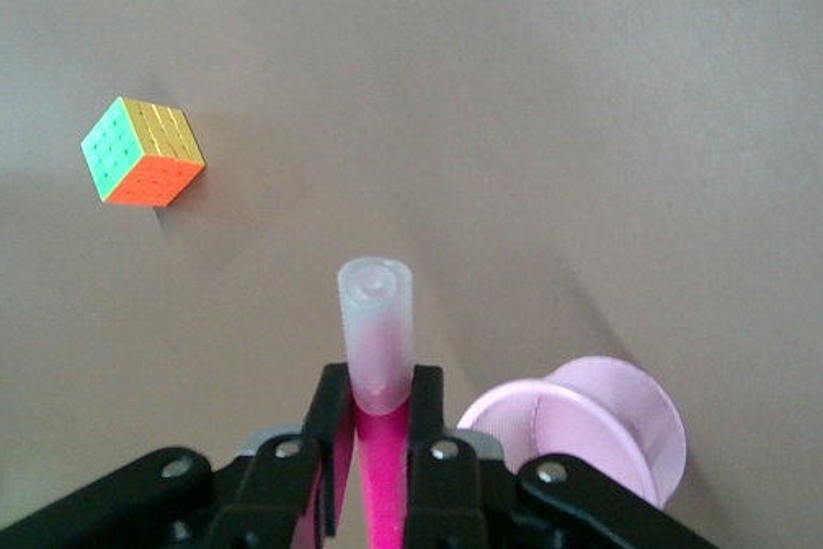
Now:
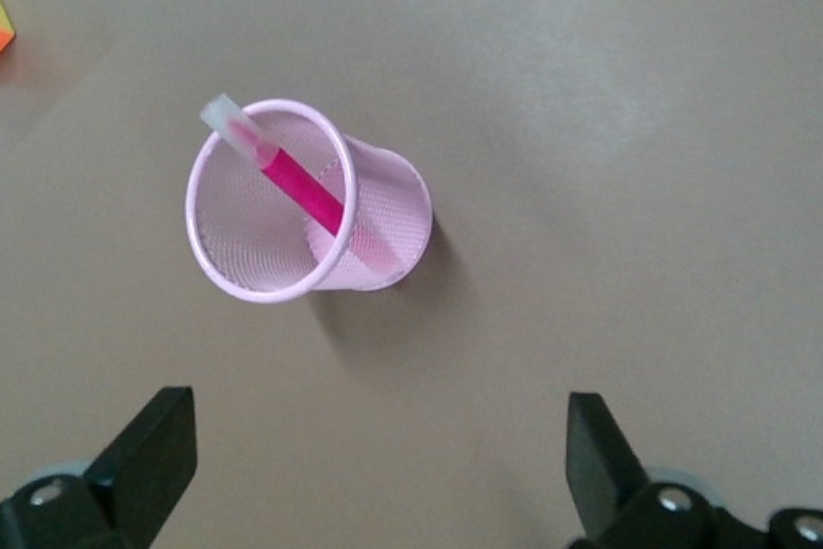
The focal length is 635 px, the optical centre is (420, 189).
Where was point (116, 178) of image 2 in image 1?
[320, 334]
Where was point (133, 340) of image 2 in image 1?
hidden
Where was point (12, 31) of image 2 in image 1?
[202, 161]
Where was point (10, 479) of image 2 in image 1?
out of view
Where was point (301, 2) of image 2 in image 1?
[523, 174]
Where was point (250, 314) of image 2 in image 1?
hidden
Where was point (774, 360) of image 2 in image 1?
out of view
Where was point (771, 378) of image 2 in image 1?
out of view
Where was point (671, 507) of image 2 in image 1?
on the gripper
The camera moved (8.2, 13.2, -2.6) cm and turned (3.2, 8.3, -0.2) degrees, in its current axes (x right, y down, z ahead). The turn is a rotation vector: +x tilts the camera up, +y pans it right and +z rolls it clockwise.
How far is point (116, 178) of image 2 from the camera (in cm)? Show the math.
Match in image 1: (320, 334)
Lens distortion: small
Without the rotation = (320, 334) rotated by (-3.2, -8.3, 0.2) degrees = (220, 377)
Disparity in y = 377 - 178 = 199 px
Pixels from centre = 377 - 189 = 188 px
Depth = (focal length * move down - pixels from centre * move ahead) / disparity = (635 * 13.2 - 188 * (-2.6)) / 199 = (8382 - (-488.8)) / 199 = 8870.8 / 199 = 44.6 cm
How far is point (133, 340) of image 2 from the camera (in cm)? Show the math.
Match in image 1: hidden, so can't triangulate
Depth: about 42.3 cm
